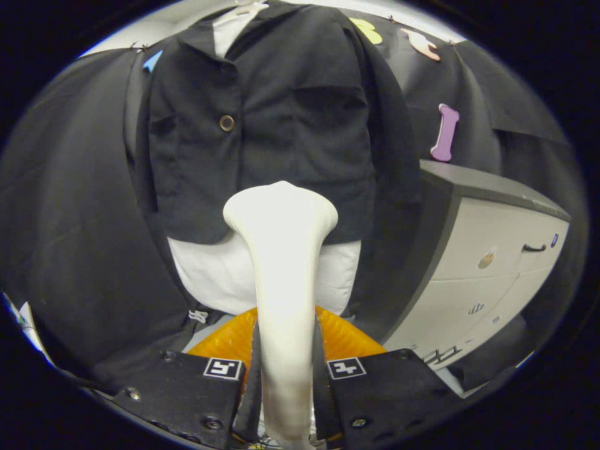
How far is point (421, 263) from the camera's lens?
0.26 m

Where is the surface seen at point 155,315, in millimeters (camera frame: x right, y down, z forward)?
(-806, 587, 800)

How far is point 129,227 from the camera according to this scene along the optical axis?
643mm

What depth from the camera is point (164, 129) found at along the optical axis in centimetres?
23.0

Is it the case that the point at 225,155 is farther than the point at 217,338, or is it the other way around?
the point at 225,155

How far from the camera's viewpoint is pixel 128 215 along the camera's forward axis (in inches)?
24.72

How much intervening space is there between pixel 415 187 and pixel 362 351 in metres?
0.26

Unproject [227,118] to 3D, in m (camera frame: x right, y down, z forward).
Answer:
(-0.094, -0.163, 0.219)

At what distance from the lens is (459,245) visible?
0.708 feet

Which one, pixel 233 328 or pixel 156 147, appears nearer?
pixel 233 328

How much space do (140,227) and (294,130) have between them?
0.88 metres

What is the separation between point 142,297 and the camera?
28.53 inches

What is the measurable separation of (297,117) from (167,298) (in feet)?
3.90

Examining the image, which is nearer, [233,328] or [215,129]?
[233,328]

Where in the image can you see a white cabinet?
(484, 281)

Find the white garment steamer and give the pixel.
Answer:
(282, 275)

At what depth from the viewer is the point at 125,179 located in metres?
0.58

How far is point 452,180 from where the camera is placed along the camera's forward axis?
19.1cm

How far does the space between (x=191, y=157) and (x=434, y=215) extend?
0.35m
